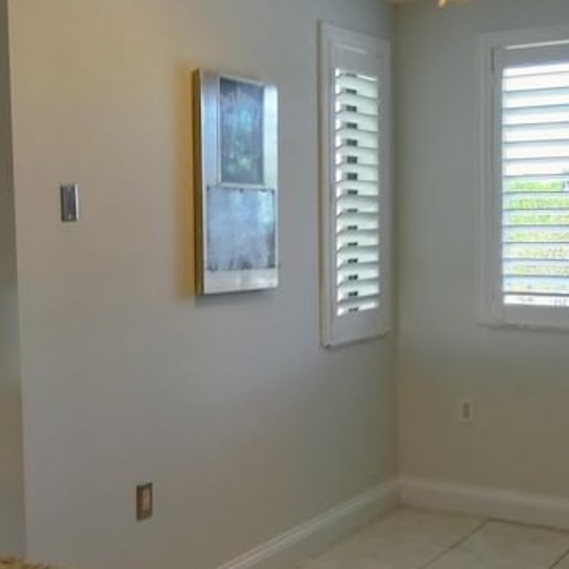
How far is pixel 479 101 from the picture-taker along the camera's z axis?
4673 millimetres

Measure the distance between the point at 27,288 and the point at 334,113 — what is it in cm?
193

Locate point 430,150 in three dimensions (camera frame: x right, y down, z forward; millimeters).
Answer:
(709, -649, 4820)

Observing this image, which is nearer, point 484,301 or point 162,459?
point 162,459

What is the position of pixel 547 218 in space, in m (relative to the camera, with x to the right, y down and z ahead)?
(1.19, -0.30, 4.53)

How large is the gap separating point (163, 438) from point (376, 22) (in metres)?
2.36

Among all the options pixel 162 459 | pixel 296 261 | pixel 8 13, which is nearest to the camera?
pixel 8 13

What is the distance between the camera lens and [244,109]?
3701 mm

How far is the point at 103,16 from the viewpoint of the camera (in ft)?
10.2

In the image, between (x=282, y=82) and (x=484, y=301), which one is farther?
(x=484, y=301)

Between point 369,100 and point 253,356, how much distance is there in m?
1.46

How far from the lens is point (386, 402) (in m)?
4.90

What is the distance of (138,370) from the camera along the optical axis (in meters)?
3.29

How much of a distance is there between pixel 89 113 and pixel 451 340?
243 centimetres

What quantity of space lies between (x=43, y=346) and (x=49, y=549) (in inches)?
24.3

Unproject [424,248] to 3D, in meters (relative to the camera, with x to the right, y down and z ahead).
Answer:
(0.69, -0.18, 4.88)

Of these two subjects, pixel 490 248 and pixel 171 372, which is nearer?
pixel 171 372

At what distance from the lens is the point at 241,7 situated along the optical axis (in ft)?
12.3

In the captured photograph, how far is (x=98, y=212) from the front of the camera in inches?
122

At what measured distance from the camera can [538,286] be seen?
180 inches

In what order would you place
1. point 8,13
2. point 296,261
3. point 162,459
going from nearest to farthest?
point 8,13, point 162,459, point 296,261

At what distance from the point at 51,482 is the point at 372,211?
2.25 meters

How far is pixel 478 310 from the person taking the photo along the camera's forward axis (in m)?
4.75
